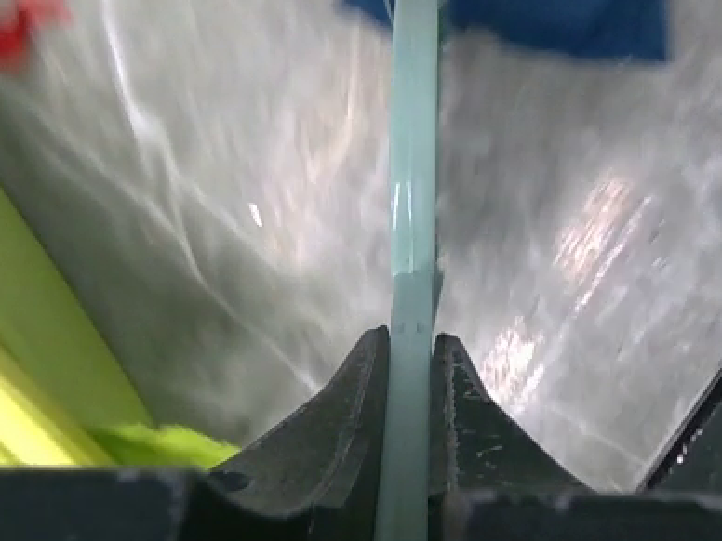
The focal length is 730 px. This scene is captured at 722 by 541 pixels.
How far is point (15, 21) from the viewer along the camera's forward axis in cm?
30.9

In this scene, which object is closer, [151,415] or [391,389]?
[391,389]

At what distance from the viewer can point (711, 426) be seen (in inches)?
12.01

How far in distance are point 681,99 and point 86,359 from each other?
0.259 metres

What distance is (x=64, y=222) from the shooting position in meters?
0.333

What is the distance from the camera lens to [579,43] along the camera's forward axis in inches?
10.58

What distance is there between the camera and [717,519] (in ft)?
0.107

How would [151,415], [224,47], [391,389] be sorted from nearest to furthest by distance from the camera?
[391,389], [224,47], [151,415]

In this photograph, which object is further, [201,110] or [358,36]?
[201,110]

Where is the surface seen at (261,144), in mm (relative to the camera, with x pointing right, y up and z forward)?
(-40, 52, 306)

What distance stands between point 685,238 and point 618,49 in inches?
3.20

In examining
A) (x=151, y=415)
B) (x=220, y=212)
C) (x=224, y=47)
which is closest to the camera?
(x=224, y=47)

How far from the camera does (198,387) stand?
1.134 ft

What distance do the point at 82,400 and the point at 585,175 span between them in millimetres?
209

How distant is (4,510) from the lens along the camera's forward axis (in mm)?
37

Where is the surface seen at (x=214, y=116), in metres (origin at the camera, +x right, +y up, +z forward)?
(-0.059, 0.063, 0.306)

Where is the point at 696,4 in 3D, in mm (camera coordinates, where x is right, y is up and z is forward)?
(125, 100, 258)

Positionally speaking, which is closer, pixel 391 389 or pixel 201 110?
pixel 391 389

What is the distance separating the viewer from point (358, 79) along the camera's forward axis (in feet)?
0.952

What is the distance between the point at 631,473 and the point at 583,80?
0.176 meters

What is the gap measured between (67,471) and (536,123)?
10.50 inches

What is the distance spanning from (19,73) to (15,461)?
0.163 m

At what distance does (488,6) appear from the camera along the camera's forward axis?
10.46 inches
